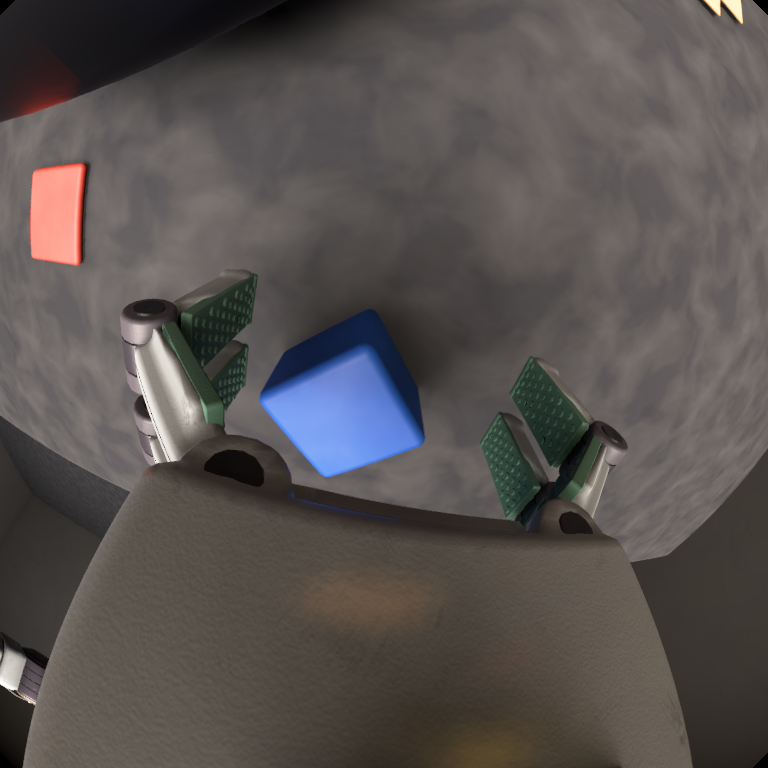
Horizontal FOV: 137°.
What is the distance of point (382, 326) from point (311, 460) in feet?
0.249

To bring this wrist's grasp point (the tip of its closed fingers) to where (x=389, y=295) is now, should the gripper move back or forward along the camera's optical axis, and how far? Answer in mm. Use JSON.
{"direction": "forward", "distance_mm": 32}

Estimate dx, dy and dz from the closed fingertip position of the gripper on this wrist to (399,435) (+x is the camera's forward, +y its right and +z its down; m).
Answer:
(0.016, 0.007, 0.029)

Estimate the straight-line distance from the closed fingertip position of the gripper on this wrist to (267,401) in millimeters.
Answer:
54

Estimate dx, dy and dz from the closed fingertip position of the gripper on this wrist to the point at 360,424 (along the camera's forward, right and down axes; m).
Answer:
(0.013, -0.010, 0.024)

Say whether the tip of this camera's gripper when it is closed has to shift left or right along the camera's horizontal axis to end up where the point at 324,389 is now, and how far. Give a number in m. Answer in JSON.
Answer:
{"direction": "left", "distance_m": 0.025}

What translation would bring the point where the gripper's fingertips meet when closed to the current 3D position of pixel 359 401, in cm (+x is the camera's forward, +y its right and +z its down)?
(0.6, -1.0, 1.3)

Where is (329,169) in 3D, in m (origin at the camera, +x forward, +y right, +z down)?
(0.126, -0.026, -0.101)

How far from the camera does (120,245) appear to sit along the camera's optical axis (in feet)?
0.449

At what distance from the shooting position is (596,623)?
0.092 ft

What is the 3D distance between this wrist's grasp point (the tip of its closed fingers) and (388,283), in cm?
5.3

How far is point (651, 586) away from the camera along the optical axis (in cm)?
177.7

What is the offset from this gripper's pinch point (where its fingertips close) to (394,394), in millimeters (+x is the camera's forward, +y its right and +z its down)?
(5, 4, 10)

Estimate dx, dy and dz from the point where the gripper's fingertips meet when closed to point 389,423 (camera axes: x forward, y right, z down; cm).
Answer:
(1.2, 0.2, 2.3)

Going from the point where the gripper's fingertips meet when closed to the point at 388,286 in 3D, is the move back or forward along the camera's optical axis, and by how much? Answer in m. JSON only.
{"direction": "forward", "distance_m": 0.029}

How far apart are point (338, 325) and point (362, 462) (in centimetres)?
7.0

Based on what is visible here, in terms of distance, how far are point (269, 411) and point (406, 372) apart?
7.3 centimetres

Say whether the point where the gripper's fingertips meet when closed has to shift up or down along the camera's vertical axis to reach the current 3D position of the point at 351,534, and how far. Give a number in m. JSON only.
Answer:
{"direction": "down", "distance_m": 0.023}

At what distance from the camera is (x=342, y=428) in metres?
0.143

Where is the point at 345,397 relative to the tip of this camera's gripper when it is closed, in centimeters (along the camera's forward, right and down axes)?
(0.5, -1.6, 1.2)
